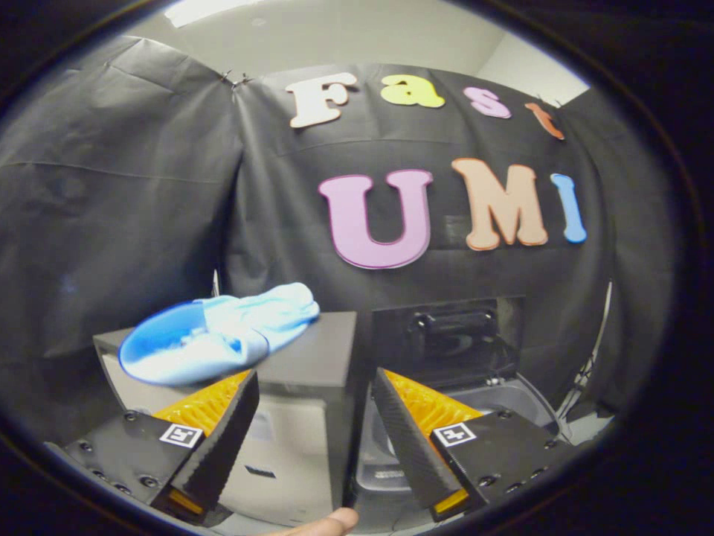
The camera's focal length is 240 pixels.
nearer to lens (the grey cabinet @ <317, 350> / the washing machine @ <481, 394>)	grey cabinet
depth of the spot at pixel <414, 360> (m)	0.45
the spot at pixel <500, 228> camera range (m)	0.63
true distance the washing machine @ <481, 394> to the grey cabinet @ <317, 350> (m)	0.42
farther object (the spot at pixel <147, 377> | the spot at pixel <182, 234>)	spot at pixel <182, 234>
